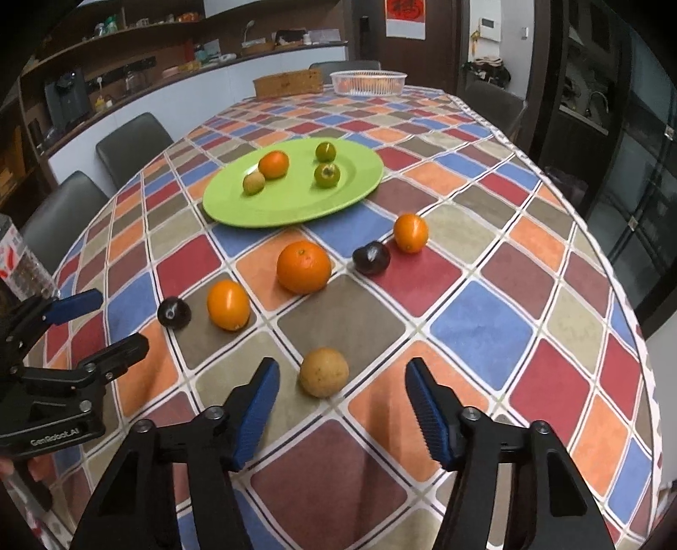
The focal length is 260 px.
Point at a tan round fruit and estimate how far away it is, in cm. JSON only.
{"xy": [325, 371], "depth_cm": 13.8}
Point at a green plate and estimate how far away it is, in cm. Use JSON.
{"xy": [290, 199], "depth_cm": 27.2}
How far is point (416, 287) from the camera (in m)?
0.197
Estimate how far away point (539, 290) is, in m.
0.188
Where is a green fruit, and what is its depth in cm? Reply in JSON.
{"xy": [328, 174], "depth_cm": 26.5}
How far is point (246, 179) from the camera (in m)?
0.275
